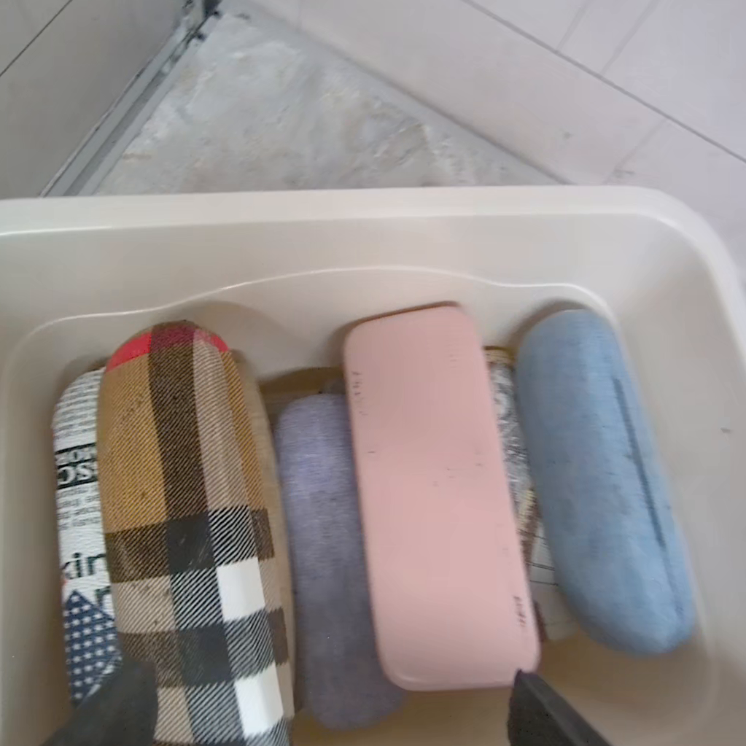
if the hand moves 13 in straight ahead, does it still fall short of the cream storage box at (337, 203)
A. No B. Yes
A
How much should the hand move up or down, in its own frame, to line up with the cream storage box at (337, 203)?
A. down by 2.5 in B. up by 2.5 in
B
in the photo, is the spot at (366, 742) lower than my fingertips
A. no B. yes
B
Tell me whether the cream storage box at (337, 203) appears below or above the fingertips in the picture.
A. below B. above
B
